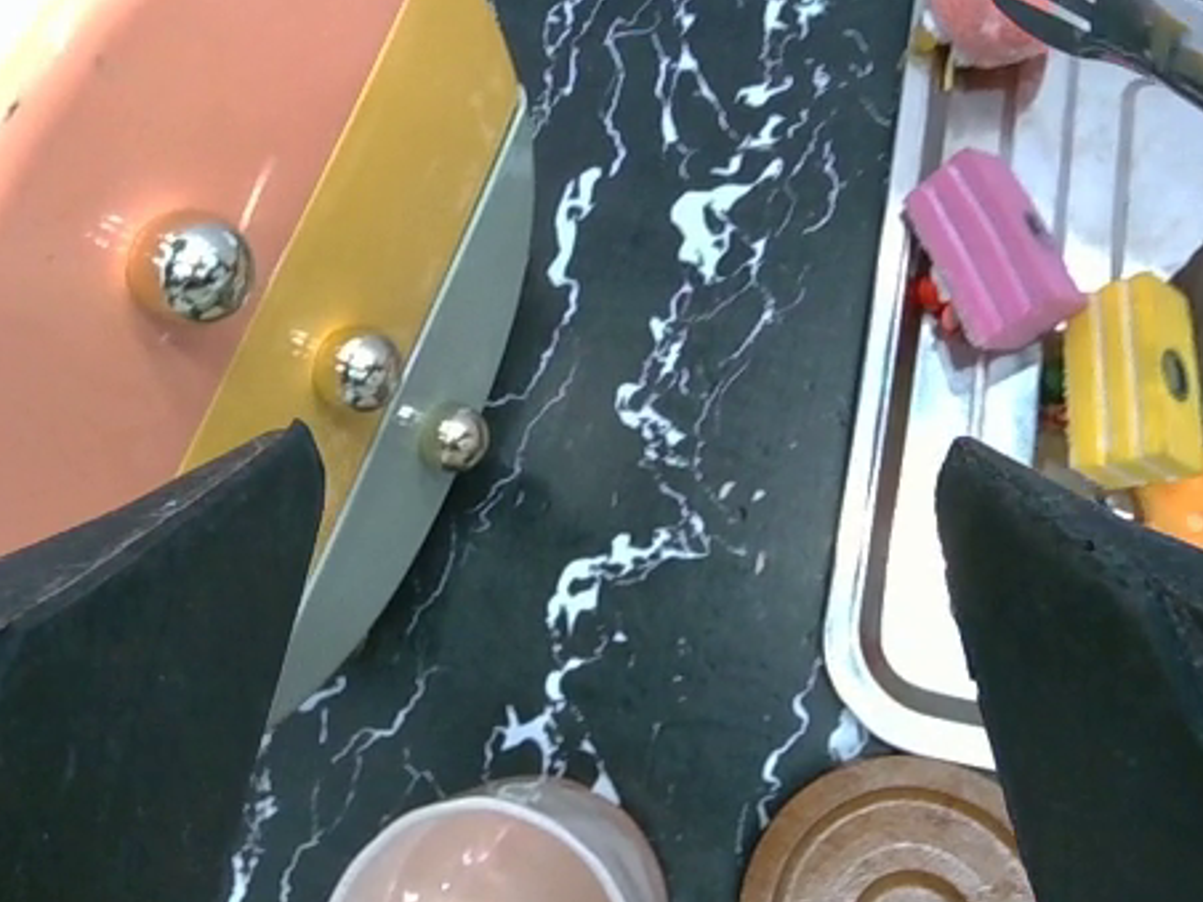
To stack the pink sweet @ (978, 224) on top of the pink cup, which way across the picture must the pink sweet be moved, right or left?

Left

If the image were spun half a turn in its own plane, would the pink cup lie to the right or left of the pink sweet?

Right

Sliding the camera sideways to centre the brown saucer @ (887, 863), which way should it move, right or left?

Right

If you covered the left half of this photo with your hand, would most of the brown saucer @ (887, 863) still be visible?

Yes

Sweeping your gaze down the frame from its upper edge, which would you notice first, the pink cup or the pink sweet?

The pink sweet

